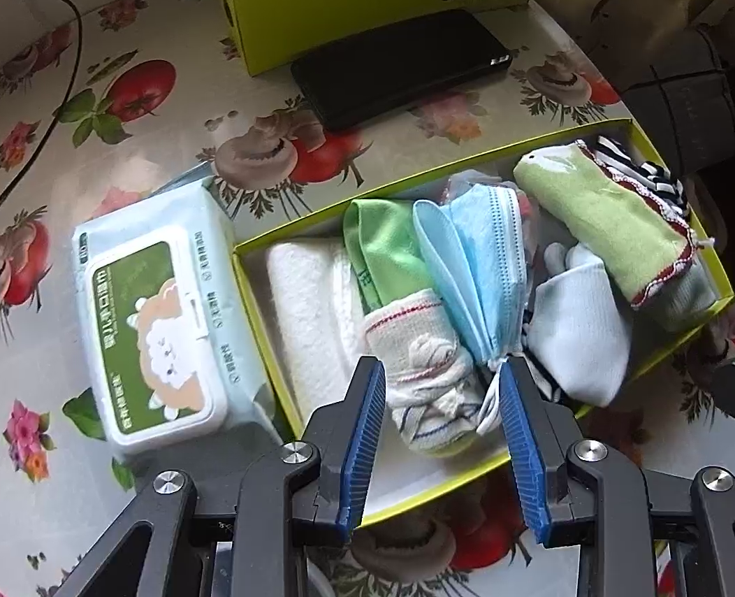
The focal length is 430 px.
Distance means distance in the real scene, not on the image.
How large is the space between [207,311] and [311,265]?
64 mm

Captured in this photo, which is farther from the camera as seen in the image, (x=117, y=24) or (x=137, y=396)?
(x=117, y=24)

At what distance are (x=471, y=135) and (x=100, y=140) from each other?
0.945 feet

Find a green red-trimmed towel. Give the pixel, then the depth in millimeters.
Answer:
(608, 226), 189 millimeters

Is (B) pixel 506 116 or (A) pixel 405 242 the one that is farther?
(B) pixel 506 116

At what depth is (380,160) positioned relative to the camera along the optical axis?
272mm

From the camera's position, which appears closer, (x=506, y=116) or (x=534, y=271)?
(x=534, y=271)

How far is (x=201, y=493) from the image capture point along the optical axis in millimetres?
77

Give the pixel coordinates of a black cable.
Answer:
(78,19)

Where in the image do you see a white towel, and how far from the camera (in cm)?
(309, 310), 21.5 cm

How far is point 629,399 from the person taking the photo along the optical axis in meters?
0.231

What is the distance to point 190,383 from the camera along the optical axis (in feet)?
0.553

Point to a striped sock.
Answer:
[650, 177]

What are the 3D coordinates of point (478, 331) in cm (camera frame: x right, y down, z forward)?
(5.0, 1.5, 18.9)

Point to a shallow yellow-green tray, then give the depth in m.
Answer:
[438, 487], 0.199 m

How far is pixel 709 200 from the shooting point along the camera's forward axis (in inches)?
25.10

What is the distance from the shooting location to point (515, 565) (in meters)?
0.207

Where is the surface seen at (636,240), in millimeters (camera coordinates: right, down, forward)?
(131, -27, 180)

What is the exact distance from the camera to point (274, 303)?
8.67 inches

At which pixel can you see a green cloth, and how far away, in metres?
[386,247], 0.225 metres

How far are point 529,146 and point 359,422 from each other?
0.705ft

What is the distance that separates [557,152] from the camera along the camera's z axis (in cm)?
22.6
